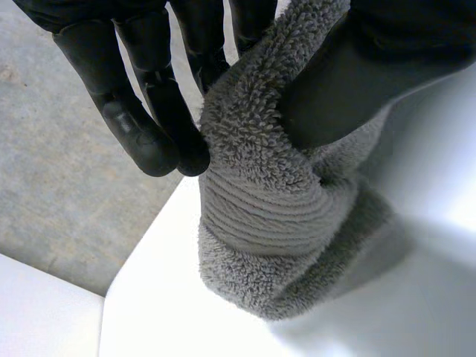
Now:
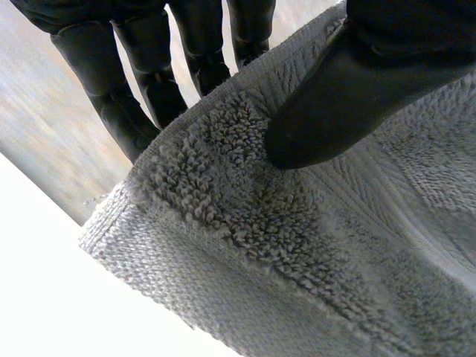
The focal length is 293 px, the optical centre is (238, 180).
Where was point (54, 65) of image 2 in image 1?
out of view
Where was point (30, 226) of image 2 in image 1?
out of view
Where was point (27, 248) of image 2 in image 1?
out of view
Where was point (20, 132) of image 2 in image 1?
out of view
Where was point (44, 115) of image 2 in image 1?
out of view
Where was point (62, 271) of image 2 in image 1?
out of view
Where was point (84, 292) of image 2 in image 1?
out of view
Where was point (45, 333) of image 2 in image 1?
out of view
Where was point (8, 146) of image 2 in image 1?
out of view
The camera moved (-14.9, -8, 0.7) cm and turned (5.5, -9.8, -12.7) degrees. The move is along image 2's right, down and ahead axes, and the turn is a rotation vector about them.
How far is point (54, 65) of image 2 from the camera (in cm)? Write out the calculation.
Match in image 1: out of view, so can't triangulate
Depth: about 60.3 cm
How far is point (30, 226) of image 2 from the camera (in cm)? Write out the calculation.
Match in image 1: out of view, so can't triangulate
Depth: about 56.5 cm
